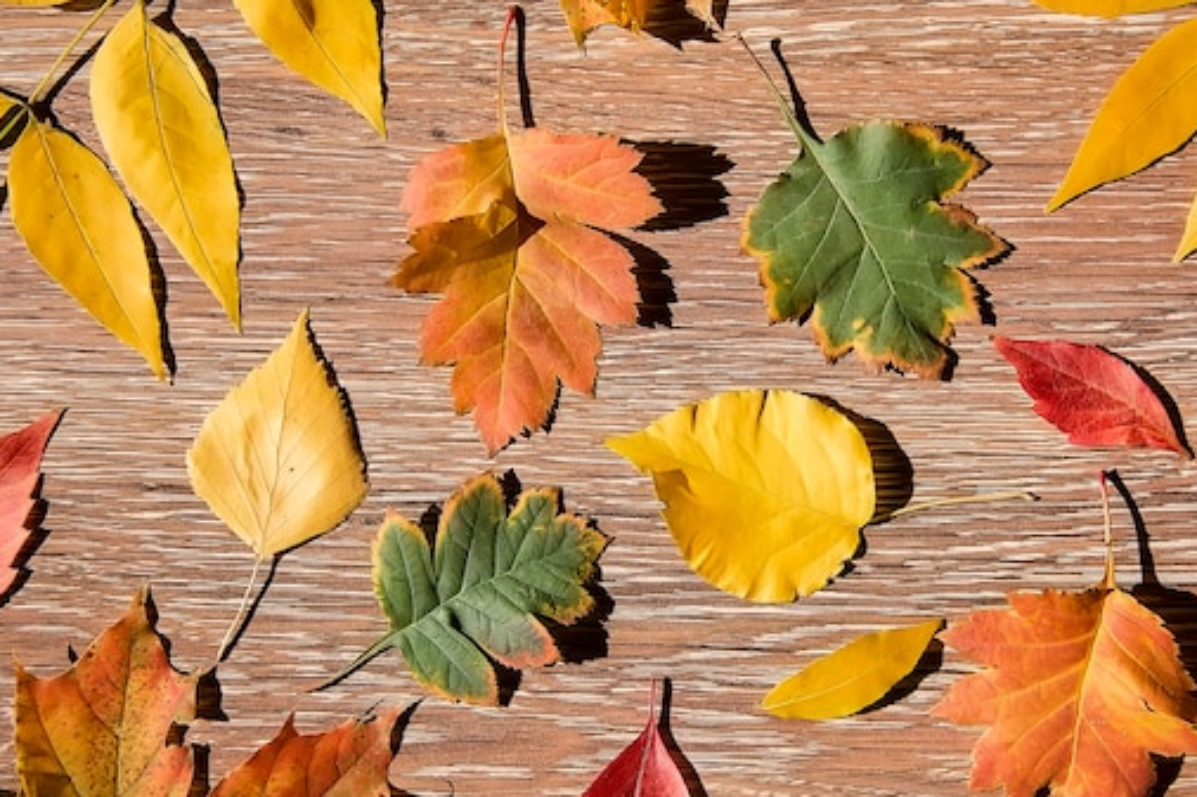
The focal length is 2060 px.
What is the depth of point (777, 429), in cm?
52.5
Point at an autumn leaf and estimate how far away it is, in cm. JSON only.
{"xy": [481, 587], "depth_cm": 52.9}
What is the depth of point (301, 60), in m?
0.529
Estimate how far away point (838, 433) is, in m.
0.524
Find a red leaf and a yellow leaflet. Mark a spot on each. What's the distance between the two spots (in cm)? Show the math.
Red leaf: at (1091, 396), depth ≈ 52.2 cm
Yellow leaflet: at (171, 147), depth ≈ 53.3 cm
Gap in the image plane ≈ 24.4 cm
Depth gap = 53.3 - 52.2 = 1.1 cm
Straight-line distance = sqrt(gap in the image plane^2 + depth gap^2) = sqrt(24.4^2 + 1.1^2) = 24.4 cm
